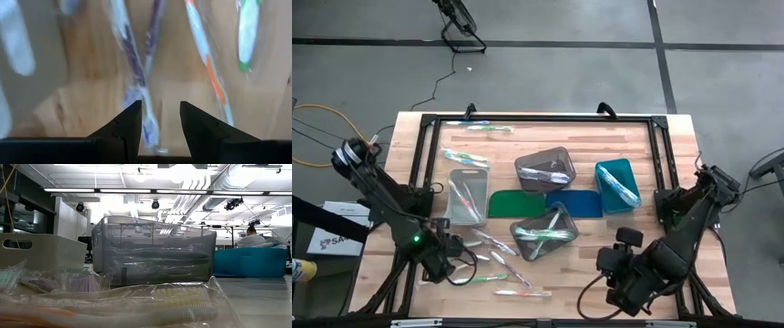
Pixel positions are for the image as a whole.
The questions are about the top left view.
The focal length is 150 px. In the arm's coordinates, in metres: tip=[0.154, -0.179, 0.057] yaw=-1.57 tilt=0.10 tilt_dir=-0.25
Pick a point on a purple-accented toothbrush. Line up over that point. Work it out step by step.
Purple-accented toothbrush: pixel (136, 78)
Spot straight below the gripper: (154, 87)
Offset right in the image ≈ -0.021 m
Offset up in the image ≈ 0.011 m
Image right, in the arm's axes = (cos(yaw), sin(yaw)) = (cos(-1.57), sin(-1.57)) = (0.001, -1.000)
Image up, in the arm's axes = (-sin(yaw), cos(yaw)) = (1.000, 0.001)
Move = offset right × image right + offset up × image up = -0.021 × (0.001, -1.000) + 0.011 × (1.000, 0.001) = (0.011, 0.021) m
Goal = tip + move = (0.154, -0.179) + (0.011, 0.021) = (0.165, -0.158) m
Length of the move = √(0.011² + 0.021²) = 0.024 m
Already lined up (within 0.02 m)? 0.024 ≥ 0.02, so no
